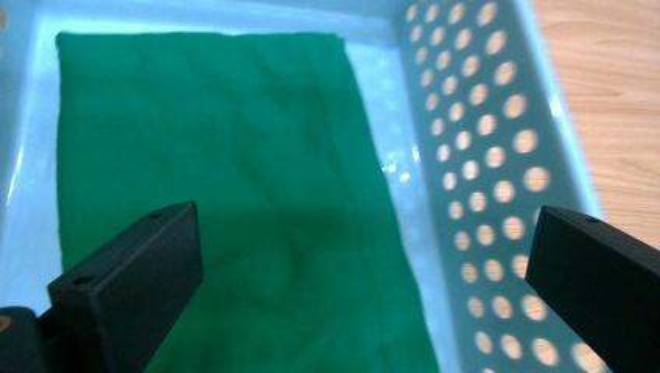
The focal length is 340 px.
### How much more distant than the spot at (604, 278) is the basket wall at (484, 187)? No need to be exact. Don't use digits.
Seventy-nine millimetres.

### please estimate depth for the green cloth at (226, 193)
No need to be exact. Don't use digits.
One hundred thirty-eight millimetres.

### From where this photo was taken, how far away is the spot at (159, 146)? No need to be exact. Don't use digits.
One hundred thirty-four millimetres.

